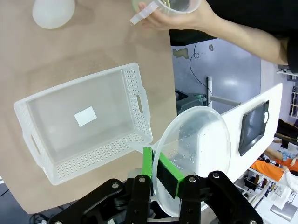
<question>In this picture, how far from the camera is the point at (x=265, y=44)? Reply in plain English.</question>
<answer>Approximately 355 millimetres.</answer>
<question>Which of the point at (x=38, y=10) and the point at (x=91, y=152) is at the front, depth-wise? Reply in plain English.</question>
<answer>The point at (x=38, y=10), it seems.</answer>
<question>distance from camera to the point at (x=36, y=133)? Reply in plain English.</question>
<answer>The point at (x=36, y=133) sits about 346 millimetres away.</answer>
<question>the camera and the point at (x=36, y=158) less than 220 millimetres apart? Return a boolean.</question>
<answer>false</answer>
